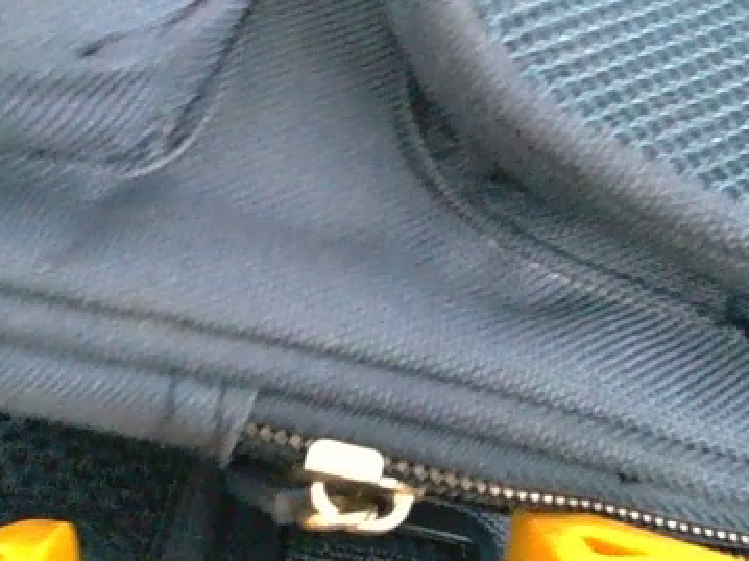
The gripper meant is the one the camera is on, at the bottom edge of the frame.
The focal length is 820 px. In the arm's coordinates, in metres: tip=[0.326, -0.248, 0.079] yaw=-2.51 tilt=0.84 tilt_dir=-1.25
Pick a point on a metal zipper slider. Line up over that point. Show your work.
Metal zipper slider: pixel (353, 499)
Spot straight below the gripper: (284, 545)
Error right in the picture ≈ 0.001 m
Error up in the picture ≈ 0.004 m
Picture right, in the arm's axes = (cos(yaw), sin(yaw)) = (cos(-2.51), sin(-2.51)) = (-0.807, -0.590)
Picture up, in the arm's axes = (-sin(yaw), cos(yaw)) = (0.590, -0.807)
Move = error right × picture right + error up × picture up = 0.001 × (-0.807, -0.590) + 0.004 × (0.590, -0.807) = (0.002, -0.004) m
Goal = tip + move = (0.326, -0.248) + (0.002, -0.004) = (0.328, -0.252) m
Distance to move = √(0.002² + (-0.004)²) = 0.004 m
Lined up before the move (within 0.02 m)? 0.004 < 0.02, so yes
